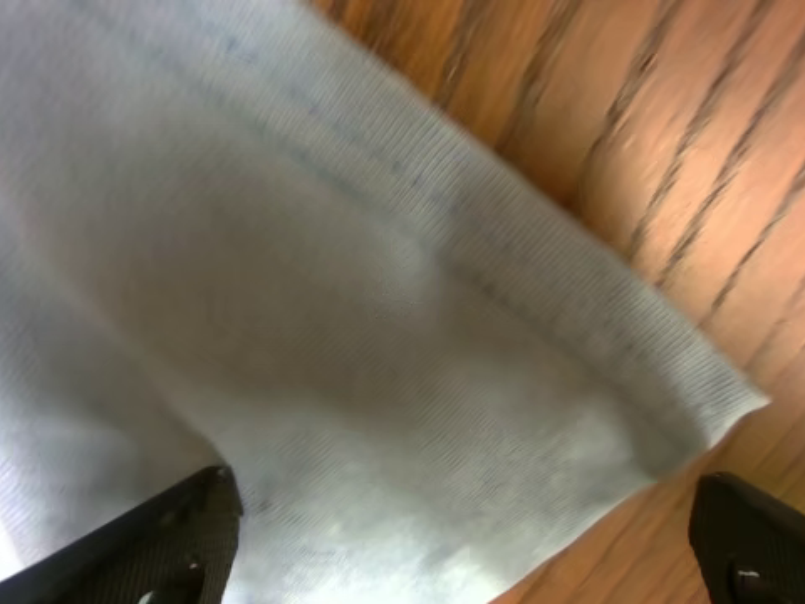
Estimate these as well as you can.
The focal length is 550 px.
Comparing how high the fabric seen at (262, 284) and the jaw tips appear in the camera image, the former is higher.
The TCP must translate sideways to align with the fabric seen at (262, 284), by 1.2 inches to the left.
